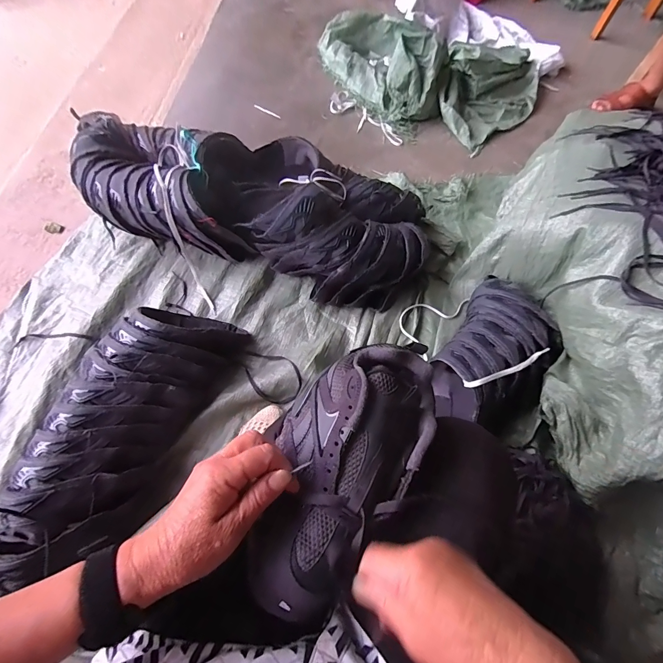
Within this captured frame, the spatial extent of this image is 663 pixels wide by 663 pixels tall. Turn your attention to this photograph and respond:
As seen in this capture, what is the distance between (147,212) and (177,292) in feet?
0.644

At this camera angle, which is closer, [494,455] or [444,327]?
[494,455]

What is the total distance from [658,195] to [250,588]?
35.12 inches

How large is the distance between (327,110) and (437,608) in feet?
4.577

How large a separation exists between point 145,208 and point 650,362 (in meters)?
0.995

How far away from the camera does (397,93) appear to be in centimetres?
118.2

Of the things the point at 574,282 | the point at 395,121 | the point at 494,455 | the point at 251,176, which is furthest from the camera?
the point at 395,121

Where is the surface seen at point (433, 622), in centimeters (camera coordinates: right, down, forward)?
(6.3, 18.1, 21.9)

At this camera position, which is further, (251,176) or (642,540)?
(251,176)

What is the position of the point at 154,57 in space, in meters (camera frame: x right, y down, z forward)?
(-0.675, -1.043, 1.340)

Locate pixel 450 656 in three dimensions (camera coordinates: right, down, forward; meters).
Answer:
(0.071, 0.193, 0.209)

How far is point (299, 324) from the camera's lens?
85.1cm

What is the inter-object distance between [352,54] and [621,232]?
3.592ft

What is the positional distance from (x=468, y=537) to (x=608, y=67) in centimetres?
204.4

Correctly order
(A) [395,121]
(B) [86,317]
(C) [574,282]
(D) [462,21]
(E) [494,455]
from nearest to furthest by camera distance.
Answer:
(E) [494,455] < (C) [574,282] < (B) [86,317] < (A) [395,121] < (D) [462,21]

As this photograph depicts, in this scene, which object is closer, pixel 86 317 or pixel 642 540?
pixel 642 540

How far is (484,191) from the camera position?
1092mm

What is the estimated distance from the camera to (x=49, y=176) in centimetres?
105.9

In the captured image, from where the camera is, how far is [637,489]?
2.159 feet

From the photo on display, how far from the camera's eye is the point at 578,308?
68.3 centimetres

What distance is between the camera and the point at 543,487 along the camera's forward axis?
60.7cm

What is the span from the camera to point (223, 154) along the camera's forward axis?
849 mm

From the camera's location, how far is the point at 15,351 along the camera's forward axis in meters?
0.782
